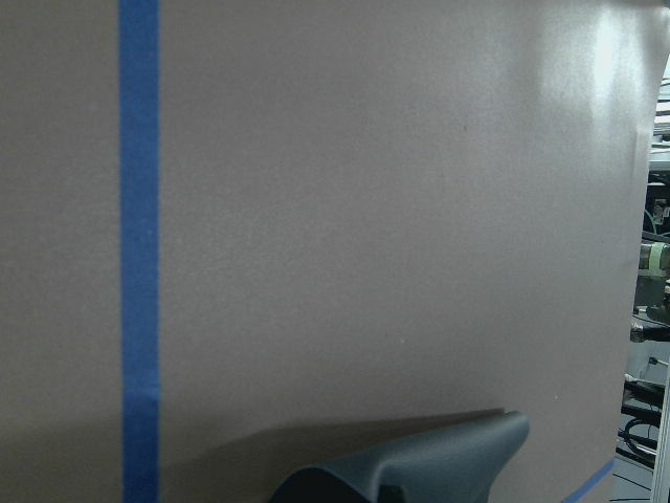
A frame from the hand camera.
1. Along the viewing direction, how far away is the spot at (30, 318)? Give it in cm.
The camera is 11.8 centimetres from the spot at (30, 318).
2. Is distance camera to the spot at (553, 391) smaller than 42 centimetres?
Yes.
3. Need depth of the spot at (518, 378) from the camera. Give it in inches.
Close to 11.7 inches.
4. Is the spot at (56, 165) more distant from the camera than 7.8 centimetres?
Yes.
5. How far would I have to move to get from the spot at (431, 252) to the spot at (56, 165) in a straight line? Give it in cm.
About 15.7 centimetres, straight-line.
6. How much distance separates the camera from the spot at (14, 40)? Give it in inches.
It's about 4.3 inches away.
